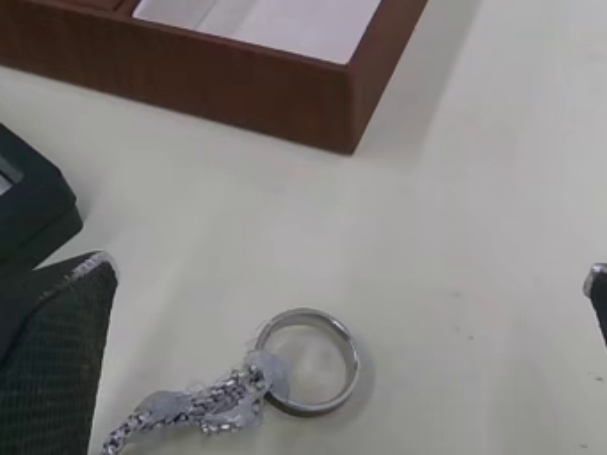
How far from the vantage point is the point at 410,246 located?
0.159m

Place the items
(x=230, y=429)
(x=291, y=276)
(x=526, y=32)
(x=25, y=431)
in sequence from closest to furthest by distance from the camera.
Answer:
1. (x=25, y=431)
2. (x=230, y=429)
3. (x=291, y=276)
4. (x=526, y=32)

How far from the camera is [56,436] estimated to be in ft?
0.256

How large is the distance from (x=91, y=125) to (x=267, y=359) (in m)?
0.091

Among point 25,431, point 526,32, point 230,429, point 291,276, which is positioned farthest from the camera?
point 526,32

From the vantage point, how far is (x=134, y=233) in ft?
0.543

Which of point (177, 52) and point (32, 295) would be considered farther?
point (177, 52)

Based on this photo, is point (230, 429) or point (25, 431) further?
point (230, 429)

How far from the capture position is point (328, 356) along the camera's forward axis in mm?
139

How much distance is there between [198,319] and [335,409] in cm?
3.6

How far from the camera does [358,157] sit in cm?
17.7

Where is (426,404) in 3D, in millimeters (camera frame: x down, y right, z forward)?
(35, 24, 135)

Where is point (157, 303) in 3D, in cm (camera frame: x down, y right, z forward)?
(1.7, -3.2, 15.3)

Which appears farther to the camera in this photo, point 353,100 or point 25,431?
point 353,100

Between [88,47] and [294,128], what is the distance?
0.202 feet

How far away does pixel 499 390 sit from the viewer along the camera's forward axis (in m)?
0.135

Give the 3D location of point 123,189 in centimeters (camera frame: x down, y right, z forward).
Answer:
(-1.0, -4.5, 17.5)

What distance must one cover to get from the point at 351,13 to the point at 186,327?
116 millimetres

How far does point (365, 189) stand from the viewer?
0.558 feet

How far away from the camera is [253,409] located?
0.438 ft

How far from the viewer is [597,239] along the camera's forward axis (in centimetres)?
15.6
